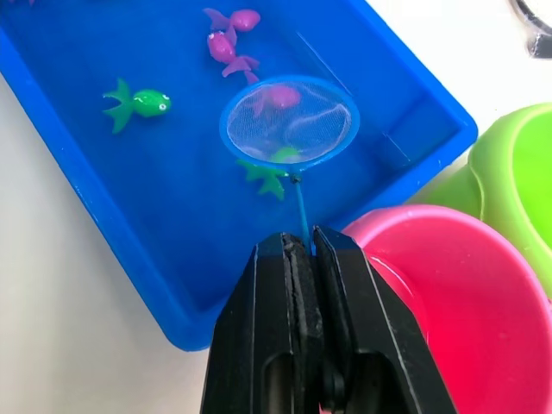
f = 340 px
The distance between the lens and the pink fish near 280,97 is 19cm.
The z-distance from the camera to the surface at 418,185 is 18cm.
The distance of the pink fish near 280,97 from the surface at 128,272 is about 12cm.
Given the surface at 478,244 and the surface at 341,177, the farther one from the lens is the surface at 341,177.
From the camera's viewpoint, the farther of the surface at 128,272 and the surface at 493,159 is the surface at 493,159.
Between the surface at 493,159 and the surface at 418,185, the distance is 4cm.
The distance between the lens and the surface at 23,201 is 20cm.
